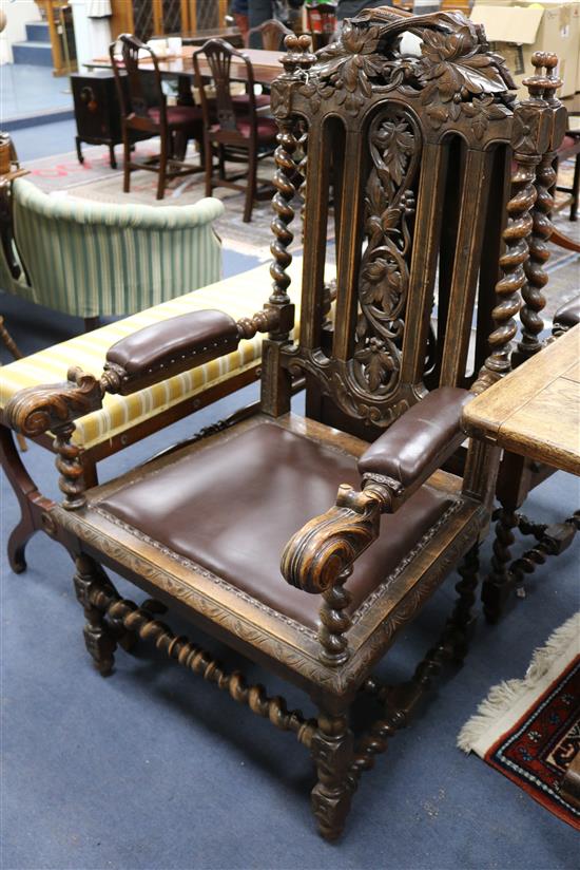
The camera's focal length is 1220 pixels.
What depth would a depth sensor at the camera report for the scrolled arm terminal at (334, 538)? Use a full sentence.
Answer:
The z-distance from the camera to the scrolled arm terminal at (334, 538) is 1.5 m.
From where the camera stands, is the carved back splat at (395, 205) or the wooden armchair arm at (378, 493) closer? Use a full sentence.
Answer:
Comparing how far the carved back splat at (395, 205) and the wooden armchair arm at (378, 493) are from the camera, the nearer is the wooden armchair arm.
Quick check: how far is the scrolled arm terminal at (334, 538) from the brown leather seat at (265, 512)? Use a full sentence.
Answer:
The distance of the scrolled arm terminal at (334, 538) from the brown leather seat at (265, 512) is about 0.3 m.
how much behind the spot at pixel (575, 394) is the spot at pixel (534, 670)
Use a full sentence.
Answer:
The depth offset of the spot at pixel (534, 670) relative to the spot at pixel (575, 394) is 0.4 m.
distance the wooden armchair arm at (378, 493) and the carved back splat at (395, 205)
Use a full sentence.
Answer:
The direct distance between the wooden armchair arm at (378, 493) and the carved back splat at (395, 205) works out to 0.5 m.
